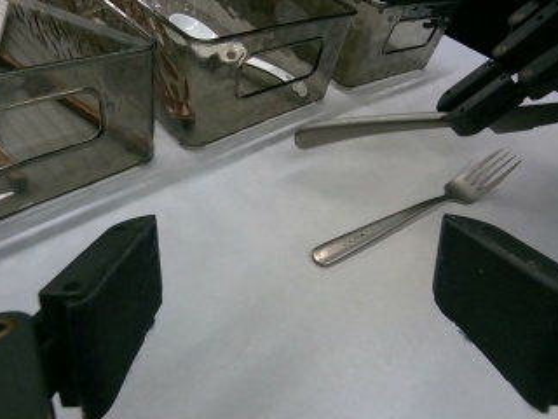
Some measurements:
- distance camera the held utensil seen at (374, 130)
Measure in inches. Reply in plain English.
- From where the picture was taken, the held utensil seen at (374, 130) is about 9.5in away.
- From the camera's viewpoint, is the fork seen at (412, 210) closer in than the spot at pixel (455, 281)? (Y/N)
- N
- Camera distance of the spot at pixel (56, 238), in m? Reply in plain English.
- The z-distance from the camera to the spot at pixel (56, 238) is 0.187m.
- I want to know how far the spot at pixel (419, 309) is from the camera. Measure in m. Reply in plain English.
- The estimated depth of the spot at pixel (419, 309) from the camera is 0.210m.
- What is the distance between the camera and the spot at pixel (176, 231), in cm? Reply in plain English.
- The camera sees the spot at pixel (176, 231) at a depth of 20.7cm.
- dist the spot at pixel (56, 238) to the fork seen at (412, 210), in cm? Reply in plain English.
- distance from the spot at pixel (56, 238) to the fork seen at (412, 210) is roughly 21.8cm
